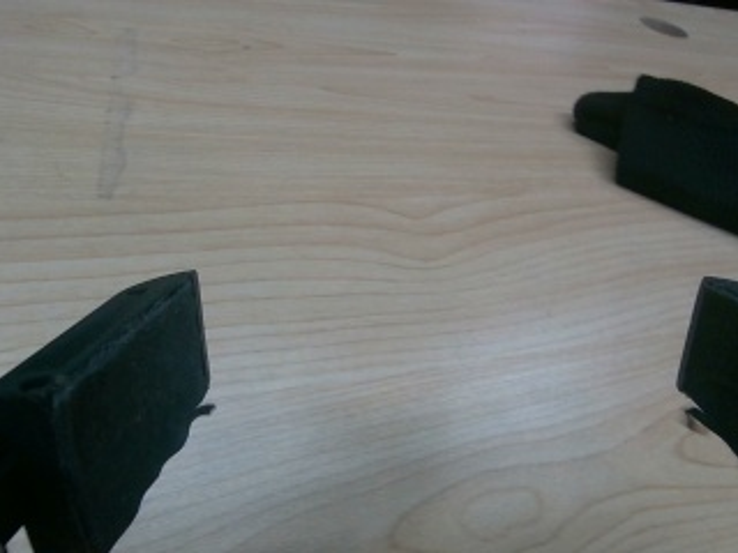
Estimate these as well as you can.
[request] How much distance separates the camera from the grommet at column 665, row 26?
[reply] 0.493 m.
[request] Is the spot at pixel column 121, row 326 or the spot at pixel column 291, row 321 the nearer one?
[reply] The spot at pixel column 121, row 326.
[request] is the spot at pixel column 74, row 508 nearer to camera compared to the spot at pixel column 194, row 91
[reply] Yes.
